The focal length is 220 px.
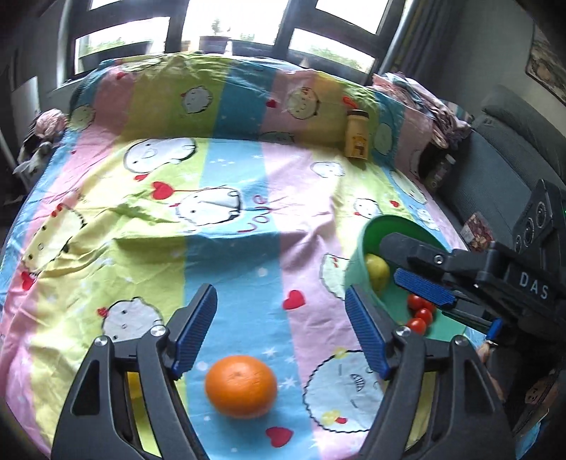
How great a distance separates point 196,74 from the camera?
39.8 cm

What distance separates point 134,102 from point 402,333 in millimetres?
627

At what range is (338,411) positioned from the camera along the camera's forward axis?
6.37 inches

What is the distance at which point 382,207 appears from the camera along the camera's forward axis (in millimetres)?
429

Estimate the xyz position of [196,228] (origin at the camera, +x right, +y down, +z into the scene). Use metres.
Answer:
(-0.110, -0.004, 0.258)

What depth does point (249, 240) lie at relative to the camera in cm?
26.5

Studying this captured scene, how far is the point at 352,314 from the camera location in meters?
0.103

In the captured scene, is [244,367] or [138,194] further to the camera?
[138,194]

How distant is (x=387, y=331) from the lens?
7.4 centimetres

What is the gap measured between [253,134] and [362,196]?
0.309 m

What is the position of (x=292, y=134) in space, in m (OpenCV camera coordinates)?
(0.023, -0.254, 0.531)

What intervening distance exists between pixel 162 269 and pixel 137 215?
0.100 meters

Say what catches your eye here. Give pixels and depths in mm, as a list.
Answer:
- bedsheet [230, 262]: 256 mm

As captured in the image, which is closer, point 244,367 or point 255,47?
point 244,367

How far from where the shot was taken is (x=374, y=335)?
0.247 ft

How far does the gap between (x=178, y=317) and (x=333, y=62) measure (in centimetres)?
148.6

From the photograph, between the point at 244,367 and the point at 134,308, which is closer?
the point at 244,367

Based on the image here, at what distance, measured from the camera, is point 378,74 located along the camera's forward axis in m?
0.927
